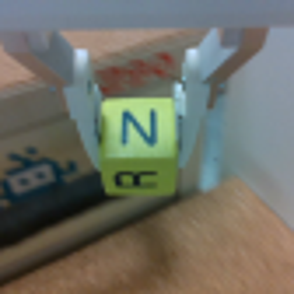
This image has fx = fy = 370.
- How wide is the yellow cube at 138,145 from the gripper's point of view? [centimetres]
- My estimate is 3.8 centimetres.
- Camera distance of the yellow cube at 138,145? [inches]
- Depth: 7.1 inches.
